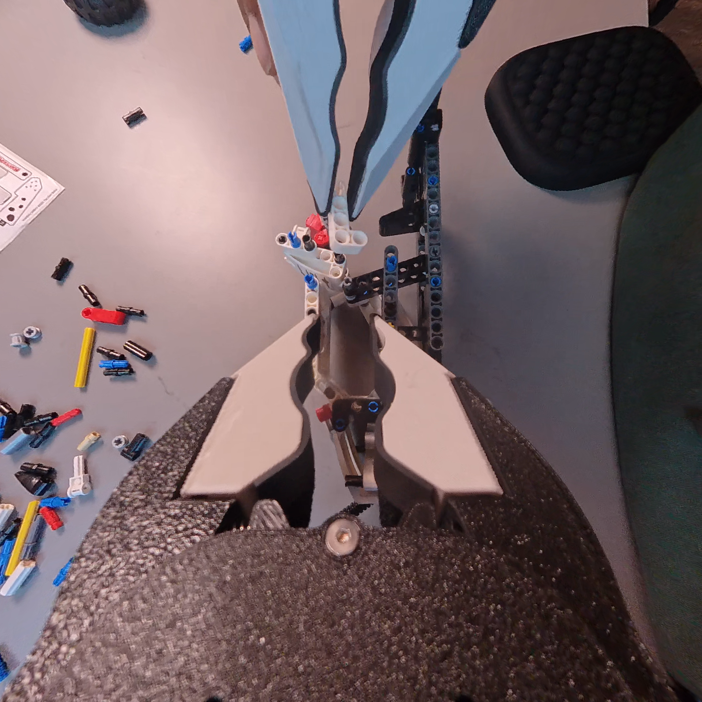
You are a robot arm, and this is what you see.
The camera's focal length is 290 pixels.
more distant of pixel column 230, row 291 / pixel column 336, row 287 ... pixel column 230, row 291
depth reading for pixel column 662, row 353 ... 18.5 cm
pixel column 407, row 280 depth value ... 16.2 cm
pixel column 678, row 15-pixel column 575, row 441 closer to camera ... pixel column 575, row 441
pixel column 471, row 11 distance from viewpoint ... 8.9 cm
